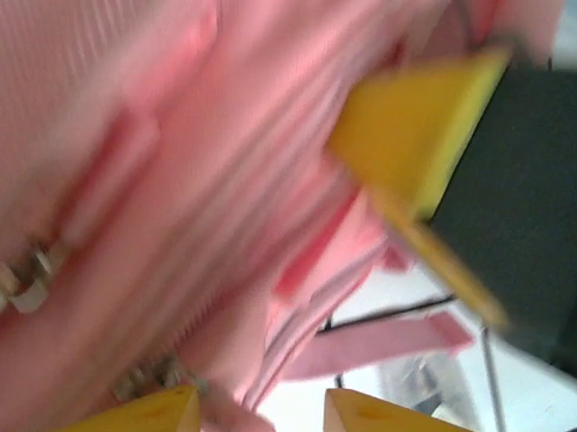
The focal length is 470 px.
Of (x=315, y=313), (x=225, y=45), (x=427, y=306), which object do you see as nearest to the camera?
(x=225, y=45)

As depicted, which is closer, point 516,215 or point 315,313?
point 516,215

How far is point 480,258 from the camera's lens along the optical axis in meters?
0.10

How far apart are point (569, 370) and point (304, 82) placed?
87mm

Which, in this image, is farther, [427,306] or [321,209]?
[427,306]

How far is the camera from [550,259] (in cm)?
9.3

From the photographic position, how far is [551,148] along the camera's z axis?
0.09 meters

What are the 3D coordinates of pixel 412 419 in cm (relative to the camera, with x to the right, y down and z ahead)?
(2.0, 3.4, 7.7)

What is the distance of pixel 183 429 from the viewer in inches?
2.85

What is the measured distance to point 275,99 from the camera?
111 mm

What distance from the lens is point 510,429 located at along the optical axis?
28.3 cm

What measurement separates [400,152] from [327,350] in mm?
162

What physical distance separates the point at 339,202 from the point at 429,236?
3.7 centimetres

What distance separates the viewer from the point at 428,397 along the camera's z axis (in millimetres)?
261

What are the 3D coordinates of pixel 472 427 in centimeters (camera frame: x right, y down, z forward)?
(10.3, 11.9, 26.7)

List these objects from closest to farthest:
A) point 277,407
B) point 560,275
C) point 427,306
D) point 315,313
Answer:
point 560,275
point 315,313
point 277,407
point 427,306

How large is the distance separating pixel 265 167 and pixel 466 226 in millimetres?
47

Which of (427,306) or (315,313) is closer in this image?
(315,313)

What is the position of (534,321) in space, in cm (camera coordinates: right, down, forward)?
(4.7, 2.0, 9.3)

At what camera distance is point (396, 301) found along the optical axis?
26.3 cm

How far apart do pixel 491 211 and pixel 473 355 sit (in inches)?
8.39

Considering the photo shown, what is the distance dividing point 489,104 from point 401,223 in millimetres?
30

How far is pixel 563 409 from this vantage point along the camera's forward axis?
0.990 feet
